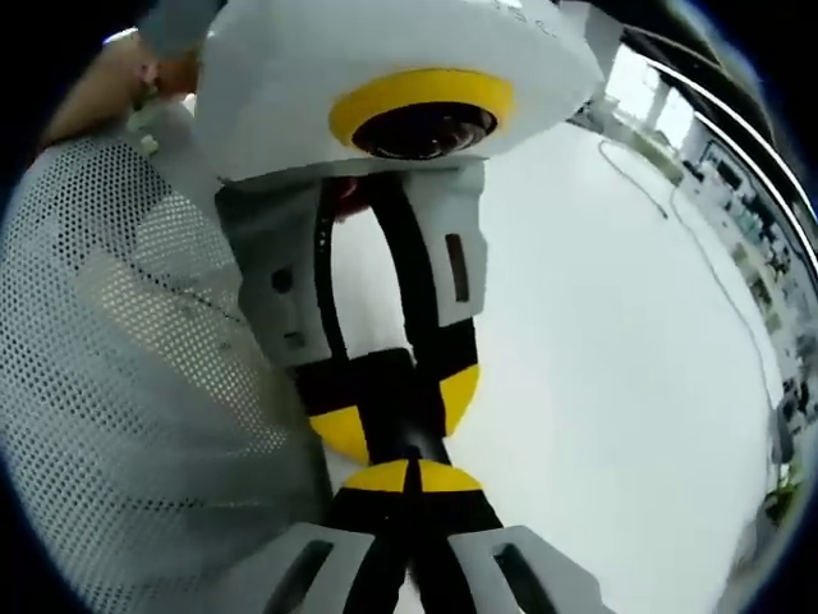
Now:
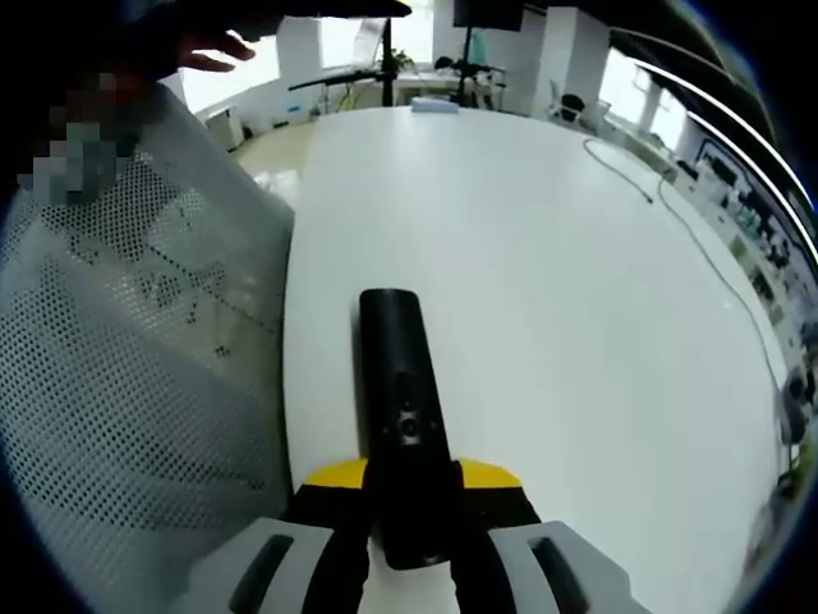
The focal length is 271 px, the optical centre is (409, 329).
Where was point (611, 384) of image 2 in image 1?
[625, 423]
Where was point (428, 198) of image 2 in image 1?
hidden
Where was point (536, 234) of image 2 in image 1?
[564, 262]
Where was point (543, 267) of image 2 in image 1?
[572, 302]
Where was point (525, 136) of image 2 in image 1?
[542, 137]
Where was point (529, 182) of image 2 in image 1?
[553, 196]
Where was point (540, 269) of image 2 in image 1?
[568, 304]
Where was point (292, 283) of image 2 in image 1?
hidden
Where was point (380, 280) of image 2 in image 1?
hidden
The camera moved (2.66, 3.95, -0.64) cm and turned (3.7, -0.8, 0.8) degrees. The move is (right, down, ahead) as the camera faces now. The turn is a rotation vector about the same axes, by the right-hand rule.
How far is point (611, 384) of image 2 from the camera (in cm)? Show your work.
In image 1: (625, 423)
Lens distortion: too large to triangulate
Depth ≈ 14.6 cm
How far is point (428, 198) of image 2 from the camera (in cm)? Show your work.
In image 1: hidden, so can't triangulate
Depth ≈ 25.0 cm
